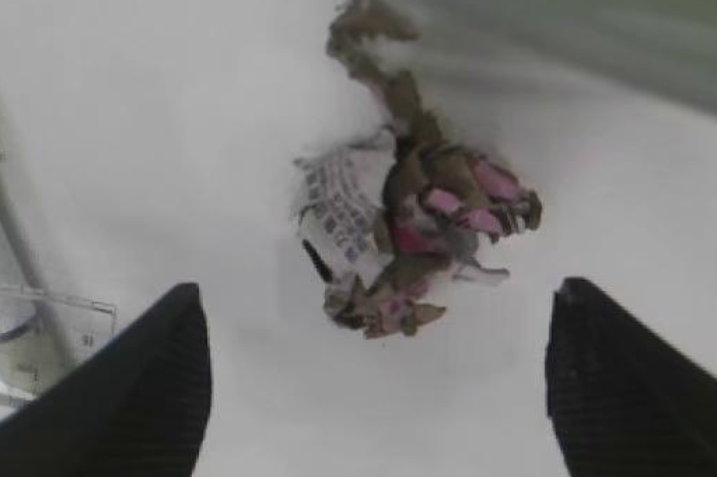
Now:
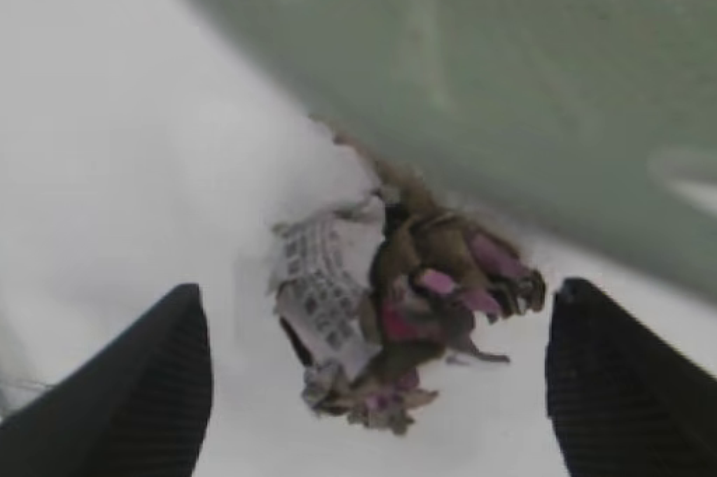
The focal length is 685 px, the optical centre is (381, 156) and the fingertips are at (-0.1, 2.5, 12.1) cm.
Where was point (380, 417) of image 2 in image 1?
[393, 319]
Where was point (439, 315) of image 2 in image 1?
[445, 233]
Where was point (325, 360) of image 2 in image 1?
[344, 274]
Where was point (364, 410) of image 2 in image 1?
[379, 315]
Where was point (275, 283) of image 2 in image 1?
[297, 209]
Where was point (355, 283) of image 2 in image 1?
[370, 203]
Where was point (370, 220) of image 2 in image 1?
[382, 148]
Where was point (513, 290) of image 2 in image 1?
[512, 210]
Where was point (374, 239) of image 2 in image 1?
[386, 163]
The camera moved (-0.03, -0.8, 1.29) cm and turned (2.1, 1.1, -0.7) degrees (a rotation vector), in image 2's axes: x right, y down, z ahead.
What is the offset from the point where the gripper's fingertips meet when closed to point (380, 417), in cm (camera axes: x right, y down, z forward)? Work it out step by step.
Match in image 1: (393, 319)
Lens distortion: small
With the camera's turn undone = (393, 319) rotated by (-2.1, -1.1, 0.7) degrees = (378, 346)
Parallax in y = 346 - 417 = -71 px
Pixels from centre = 346 - 156 = 190 px
Depth = (focal length * move down - pixels from centre * move ahead) / parallax = (685 * (-0.8) - 190 * 1.29) / (-71) = (-548 - 245.1) / (-71) = -793.1 / (-71) = 11.2 cm
Right of the camera = (x - centre x) * depth / focal length = (380 - 381) * 11.2 / 685 = 0.0 cm
Down from the camera = (y - centre y) * depth / focal length = (417 - 156) * 11.2 / 685 = 4.3 cm
From the fingertips = (right, down, depth) - fingertips = (0.0, 4.3, 11.2) - (-0.1, 2.5, 12.1) = (0.1, 1.8, -0.9) cm
Is that point where the fingertips would close? maybe
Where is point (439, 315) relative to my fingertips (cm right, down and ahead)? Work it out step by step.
Match in image 1: (445, 233)
Lens distortion: small
With the camera's turn undone = (445, 233) rotated by (-2.1, -1.1, 0.7) degrees = (431, 259)
Parallax in y = 259 - 315 = -56 px
Pixels from centre = 259 - 156 = 103 px
Depth = (focal length * move down - pixels from centre * move ahead) / parallax = (685 * (-0.8) - 103 * 1.29) / (-56) = (-548 - 132.87) / (-56) = -680.87 / (-56) = 12.2 cm
Right of the camera = (x - centre x) * depth / focal length = (439 - 381) * 12.2 / 685 = 1.0 cm
Down from the camera = (y - centre y) * depth / focal length = (315 - 156) * 12.2 / 685 = 2.8 cm
From the fingertips = (right, down, depth) - fingertips = (1.0, 2.8, 12.2) - (-0.1, 2.5, 12.1) = (1.1, 0.3, 0.1) cm
Is that point where the fingertips would close? yes
